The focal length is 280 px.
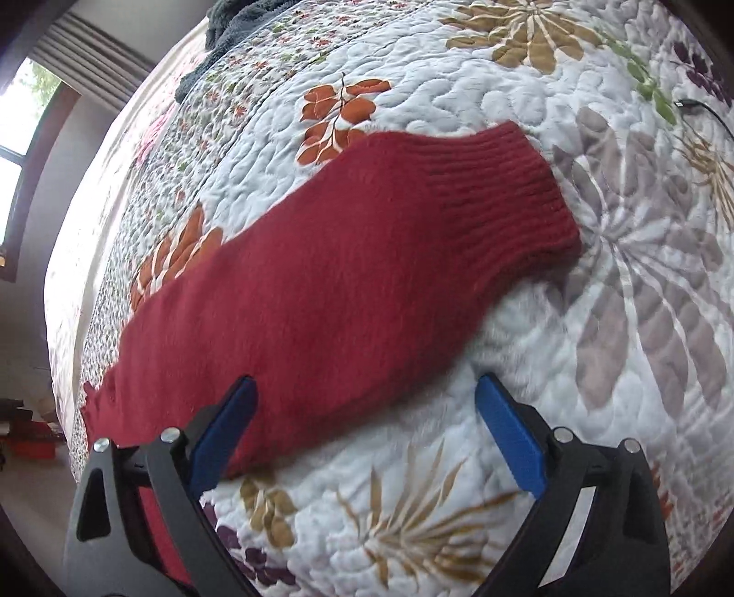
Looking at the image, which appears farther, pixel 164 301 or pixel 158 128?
pixel 158 128

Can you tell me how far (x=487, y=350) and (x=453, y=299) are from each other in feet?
0.083

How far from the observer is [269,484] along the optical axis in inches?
5.16

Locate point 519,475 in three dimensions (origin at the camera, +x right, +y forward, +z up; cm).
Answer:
(4.8, 6.7, -5.5)

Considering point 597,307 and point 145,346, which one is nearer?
point 597,307

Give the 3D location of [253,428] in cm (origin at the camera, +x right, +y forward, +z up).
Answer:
(-5.8, 12.4, -6.4)

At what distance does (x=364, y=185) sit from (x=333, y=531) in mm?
172

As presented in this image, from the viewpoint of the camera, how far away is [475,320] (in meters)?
0.104

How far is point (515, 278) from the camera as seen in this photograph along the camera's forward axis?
0.342ft

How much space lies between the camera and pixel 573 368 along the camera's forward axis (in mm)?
93

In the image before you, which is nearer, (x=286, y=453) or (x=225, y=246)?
(x=286, y=453)

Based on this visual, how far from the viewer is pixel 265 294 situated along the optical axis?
0.430 feet

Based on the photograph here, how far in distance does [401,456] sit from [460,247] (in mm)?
88

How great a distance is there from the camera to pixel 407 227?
0.350ft

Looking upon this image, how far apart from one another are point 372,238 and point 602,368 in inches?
4.51

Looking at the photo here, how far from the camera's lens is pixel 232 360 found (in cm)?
13.3

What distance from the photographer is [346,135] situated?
140mm
